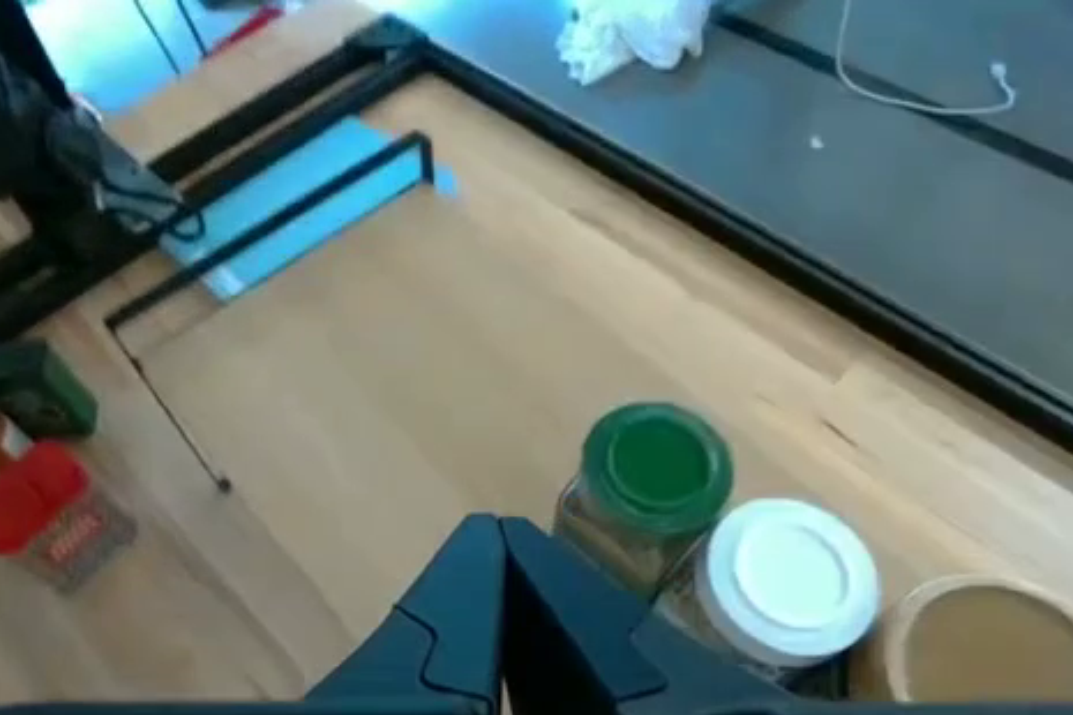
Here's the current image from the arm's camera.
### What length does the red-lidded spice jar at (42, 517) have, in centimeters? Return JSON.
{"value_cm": 8.7}

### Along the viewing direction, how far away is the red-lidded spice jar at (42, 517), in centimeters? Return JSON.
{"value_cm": 42.5}

